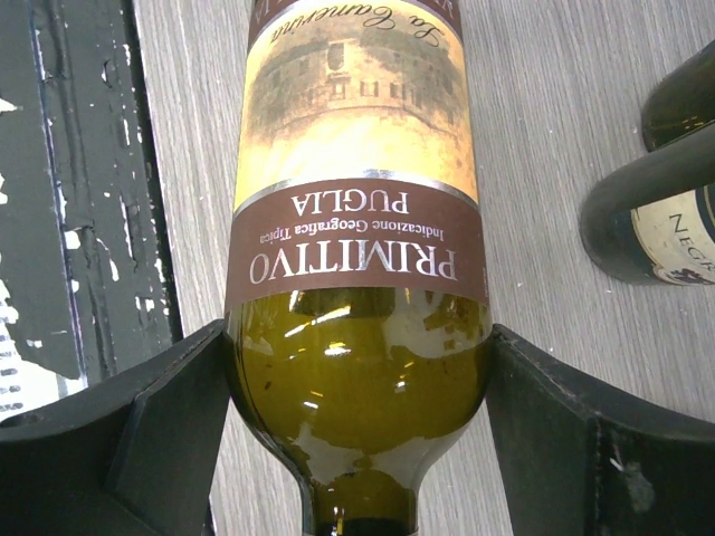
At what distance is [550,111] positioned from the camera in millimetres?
304

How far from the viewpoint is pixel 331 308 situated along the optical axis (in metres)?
0.104

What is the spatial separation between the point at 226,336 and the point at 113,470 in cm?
5.1

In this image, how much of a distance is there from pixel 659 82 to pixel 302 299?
1.017ft

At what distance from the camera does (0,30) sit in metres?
0.318

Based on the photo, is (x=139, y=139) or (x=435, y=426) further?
(x=139, y=139)

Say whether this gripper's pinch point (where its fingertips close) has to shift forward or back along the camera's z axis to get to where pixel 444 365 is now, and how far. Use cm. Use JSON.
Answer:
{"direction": "back", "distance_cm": 4.1}

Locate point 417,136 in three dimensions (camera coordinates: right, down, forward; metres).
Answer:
(0.015, -0.032, 0.119)

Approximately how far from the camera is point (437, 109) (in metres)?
0.125

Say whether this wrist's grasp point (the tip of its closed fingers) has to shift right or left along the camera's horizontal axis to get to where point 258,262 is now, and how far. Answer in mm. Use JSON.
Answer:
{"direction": "left", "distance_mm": 23}

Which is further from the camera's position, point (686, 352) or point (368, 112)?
point (686, 352)

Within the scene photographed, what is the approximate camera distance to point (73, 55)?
1.040ft

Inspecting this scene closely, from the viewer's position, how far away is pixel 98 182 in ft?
1.027

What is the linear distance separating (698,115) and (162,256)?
31.7 cm

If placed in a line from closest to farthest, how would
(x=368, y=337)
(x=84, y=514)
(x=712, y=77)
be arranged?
(x=84, y=514) → (x=368, y=337) → (x=712, y=77)

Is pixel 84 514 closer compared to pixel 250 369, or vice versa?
pixel 84 514

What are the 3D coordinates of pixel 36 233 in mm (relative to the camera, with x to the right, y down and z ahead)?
(-206, -22, 311)

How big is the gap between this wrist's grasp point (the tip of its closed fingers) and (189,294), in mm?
192

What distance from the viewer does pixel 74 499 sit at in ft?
0.217

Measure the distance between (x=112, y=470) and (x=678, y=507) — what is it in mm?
79

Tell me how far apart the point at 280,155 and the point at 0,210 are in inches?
11.25

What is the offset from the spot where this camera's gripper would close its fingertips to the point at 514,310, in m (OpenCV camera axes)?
(0.098, 0.007, 0.151)

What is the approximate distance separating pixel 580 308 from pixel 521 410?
21.5cm

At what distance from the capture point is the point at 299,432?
0.106 meters

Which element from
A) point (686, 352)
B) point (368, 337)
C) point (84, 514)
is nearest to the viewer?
point (84, 514)

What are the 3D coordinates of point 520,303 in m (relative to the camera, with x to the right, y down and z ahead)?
(0.102, 0.022, 0.300)

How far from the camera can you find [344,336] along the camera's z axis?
10.3 centimetres
